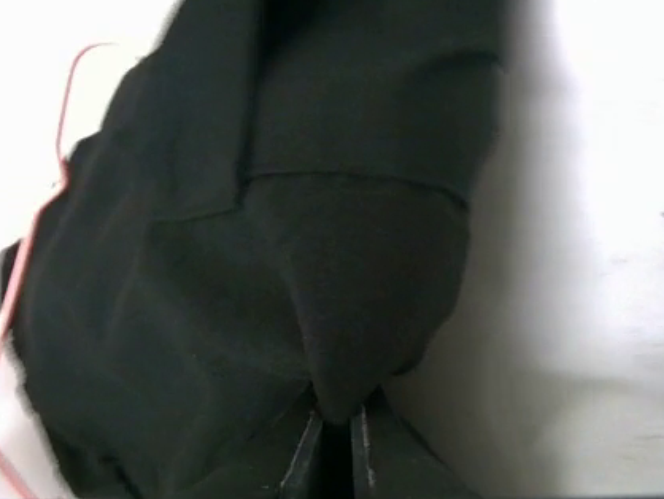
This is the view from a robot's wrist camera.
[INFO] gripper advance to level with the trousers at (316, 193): 0.03 m
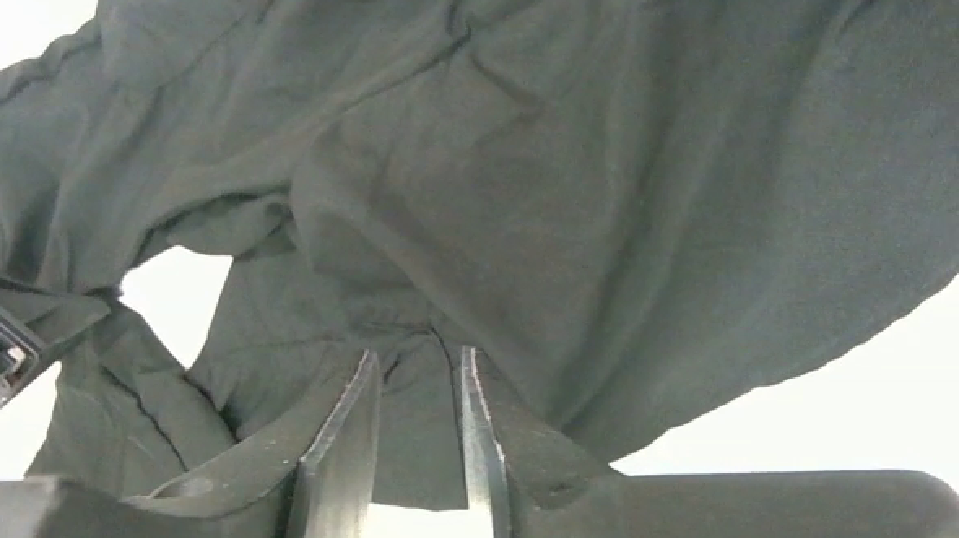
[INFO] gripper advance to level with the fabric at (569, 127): 0.15 m
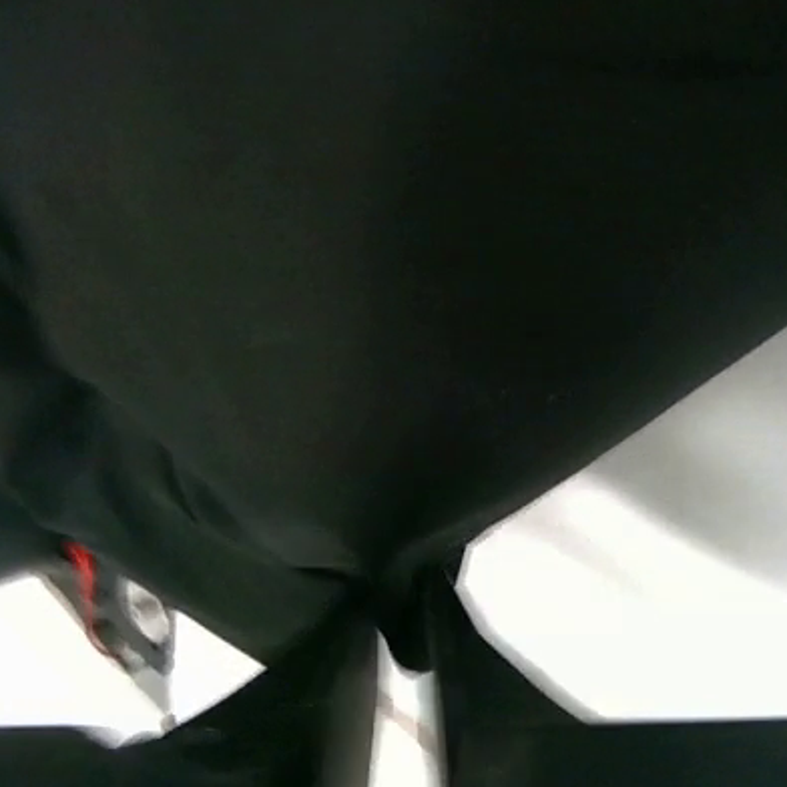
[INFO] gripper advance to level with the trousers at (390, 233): 0.04 m
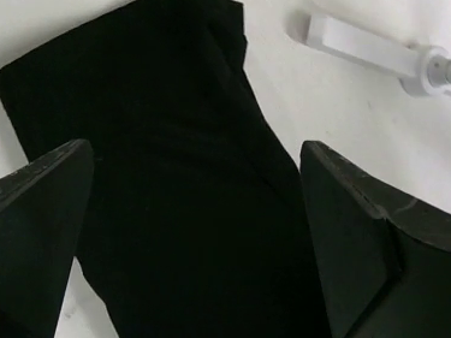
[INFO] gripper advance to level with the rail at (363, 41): 0.26 m
